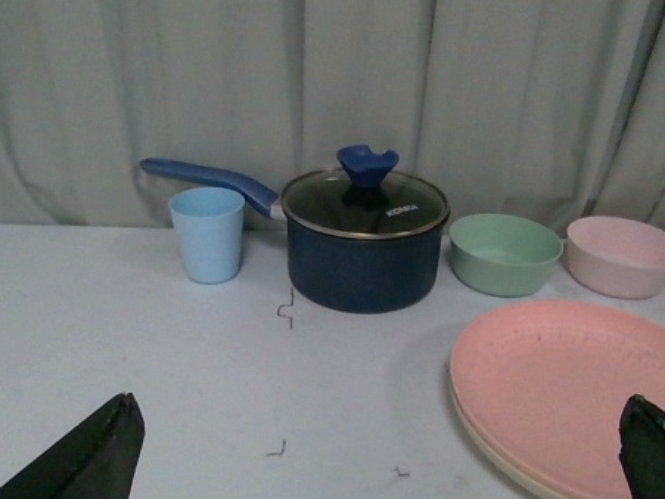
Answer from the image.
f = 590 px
I need the distance from the fingertips to the pink plate at (546, 374).
[A] 438 millimeters
[B] 205 millimeters
[A] 438 millimeters
